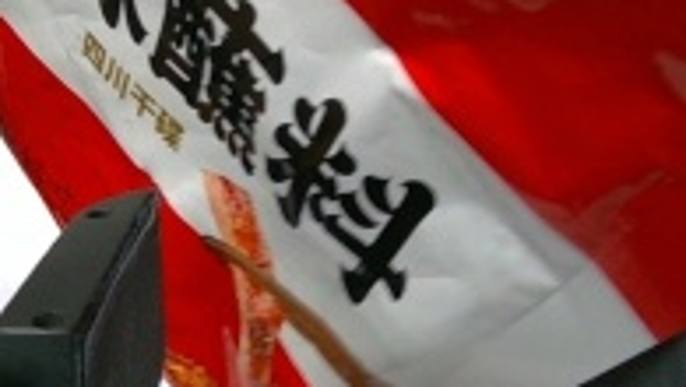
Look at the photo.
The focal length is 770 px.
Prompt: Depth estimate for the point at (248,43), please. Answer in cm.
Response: Around 10.1 cm.

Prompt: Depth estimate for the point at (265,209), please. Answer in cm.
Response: Around 11.2 cm.

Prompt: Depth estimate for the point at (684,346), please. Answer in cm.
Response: Around 7.6 cm.

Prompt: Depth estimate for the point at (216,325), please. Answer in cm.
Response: Around 13.4 cm.

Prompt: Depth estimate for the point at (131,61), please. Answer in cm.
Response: Around 12.1 cm.

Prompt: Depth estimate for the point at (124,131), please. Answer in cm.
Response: Around 13.0 cm.

